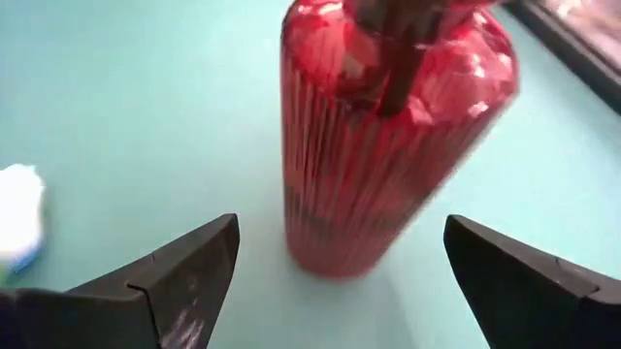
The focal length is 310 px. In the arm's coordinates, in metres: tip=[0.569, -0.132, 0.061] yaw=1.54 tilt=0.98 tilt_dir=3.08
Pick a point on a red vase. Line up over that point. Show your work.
Red vase: pixel (400, 67)
Going straight down, the gripper lands at: (346, 229)
Error right in the picture ≈ 0.004 m
Error up in the picture ≈ 0.008 m
Picture right, in the arm's axes = (cos(yaw), sin(yaw)) = (cos(1.54), sin(1.54)) = (0.031, 1.000)
Picture up, in the arm's axes = (-sin(yaw), cos(yaw)) = (-1.000, 0.031)
Move = error right × picture right + error up × picture up = 0.004 × (0.031, 1.000) + 0.008 × (-1.000, 0.031) = (-0.008, 0.004) m
Target = tip + move = (0.569, -0.132) + (-0.008, 0.004) = (0.561, -0.128) m
Distance to move = √((-0.008)² + 0.004²) = 0.009 m
Lined up before the move (within 0.02 m)? 0.009 < 0.02, so yes
